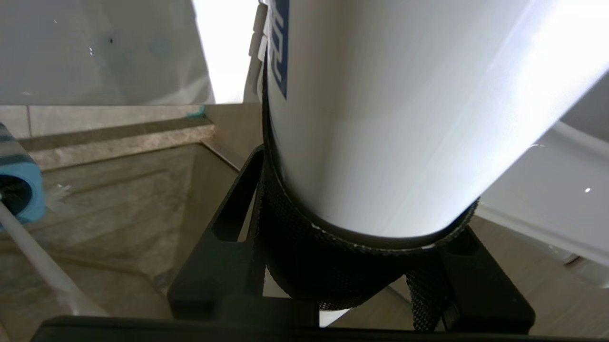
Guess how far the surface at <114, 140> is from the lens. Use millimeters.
629 mm

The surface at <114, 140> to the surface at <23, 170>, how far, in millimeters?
240 mm

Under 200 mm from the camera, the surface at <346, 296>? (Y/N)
Y

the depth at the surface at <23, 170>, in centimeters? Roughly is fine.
40 cm

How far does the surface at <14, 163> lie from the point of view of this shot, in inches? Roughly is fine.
15 in

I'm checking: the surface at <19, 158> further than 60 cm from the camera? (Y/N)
N

